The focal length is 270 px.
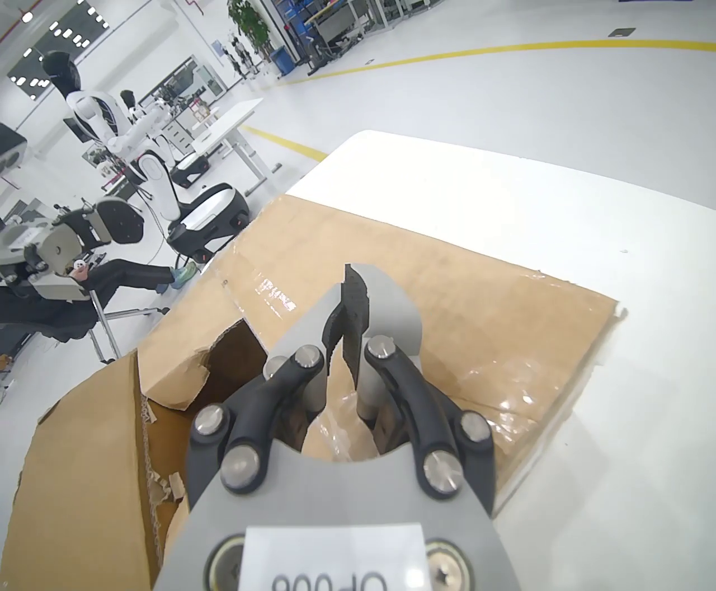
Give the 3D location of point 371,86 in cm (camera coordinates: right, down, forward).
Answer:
(22.9, -203.7, 267.4)

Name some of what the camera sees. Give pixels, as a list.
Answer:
- desk (224, 120)

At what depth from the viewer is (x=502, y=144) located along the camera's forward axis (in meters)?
1.300

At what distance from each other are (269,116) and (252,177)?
6.659 feet

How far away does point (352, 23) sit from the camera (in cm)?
419.8

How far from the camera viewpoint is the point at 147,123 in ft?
4.852

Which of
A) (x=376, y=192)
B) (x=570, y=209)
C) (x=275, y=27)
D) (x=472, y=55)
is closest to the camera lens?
(x=570, y=209)

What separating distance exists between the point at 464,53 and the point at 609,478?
290.4 cm

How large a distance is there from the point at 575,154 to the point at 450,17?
9.925 ft

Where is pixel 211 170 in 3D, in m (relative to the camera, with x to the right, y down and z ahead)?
(-2.029, -1.677, 3.871)

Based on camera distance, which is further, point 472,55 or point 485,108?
point 472,55

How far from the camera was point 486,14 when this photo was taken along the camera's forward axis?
7.671 feet

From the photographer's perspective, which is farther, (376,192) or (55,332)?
(55,332)

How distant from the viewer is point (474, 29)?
7.462ft

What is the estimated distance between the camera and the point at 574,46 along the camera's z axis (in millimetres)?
1434

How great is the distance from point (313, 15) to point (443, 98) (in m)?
3.861

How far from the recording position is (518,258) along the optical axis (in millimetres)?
290

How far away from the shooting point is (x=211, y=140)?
1.760m
